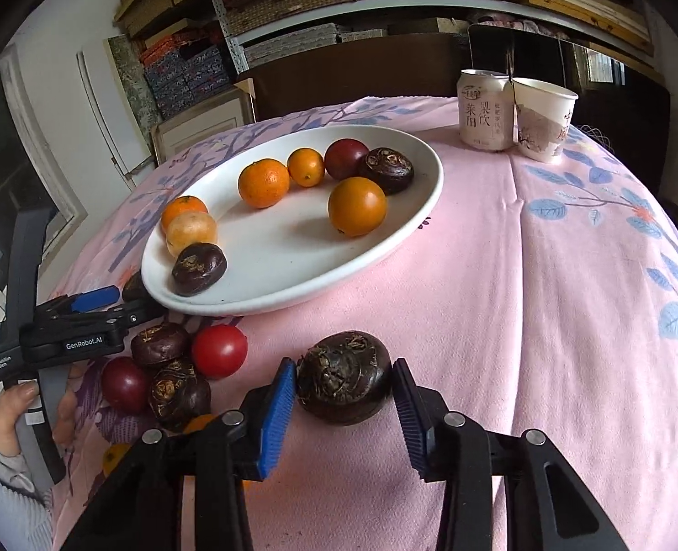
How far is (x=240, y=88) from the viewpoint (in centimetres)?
93.7

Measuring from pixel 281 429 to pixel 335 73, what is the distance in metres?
1.15

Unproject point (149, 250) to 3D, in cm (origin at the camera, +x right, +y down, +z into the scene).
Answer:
(-16.3, -2.5, 20.3)

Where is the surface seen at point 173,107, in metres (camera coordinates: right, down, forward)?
(-0.892, -0.927, 1.132)

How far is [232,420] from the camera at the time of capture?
72 mm

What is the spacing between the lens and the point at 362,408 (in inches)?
4.03

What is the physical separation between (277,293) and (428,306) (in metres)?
0.08

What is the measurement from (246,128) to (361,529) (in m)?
0.62

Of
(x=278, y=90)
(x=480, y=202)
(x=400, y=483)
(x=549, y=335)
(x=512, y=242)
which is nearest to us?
(x=400, y=483)

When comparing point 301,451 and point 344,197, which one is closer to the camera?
point 301,451

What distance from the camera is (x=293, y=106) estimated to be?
3.289ft

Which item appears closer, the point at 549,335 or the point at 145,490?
the point at 145,490

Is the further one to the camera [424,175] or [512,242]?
[424,175]

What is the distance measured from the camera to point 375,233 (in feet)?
0.60

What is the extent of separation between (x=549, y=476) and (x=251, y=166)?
26.7 centimetres

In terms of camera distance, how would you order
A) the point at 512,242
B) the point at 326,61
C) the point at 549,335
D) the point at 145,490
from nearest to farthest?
the point at 145,490, the point at 549,335, the point at 512,242, the point at 326,61

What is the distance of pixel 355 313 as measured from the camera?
156 mm

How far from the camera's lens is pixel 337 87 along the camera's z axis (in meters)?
0.92

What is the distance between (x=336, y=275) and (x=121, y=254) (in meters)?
0.34

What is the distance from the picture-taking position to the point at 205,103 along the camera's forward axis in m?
1.00

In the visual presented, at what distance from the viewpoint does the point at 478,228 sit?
0.583ft

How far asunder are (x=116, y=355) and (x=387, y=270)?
228 millimetres

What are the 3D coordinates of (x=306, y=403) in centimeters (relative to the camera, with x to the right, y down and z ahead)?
(-1.4, 5.3, 10.8)
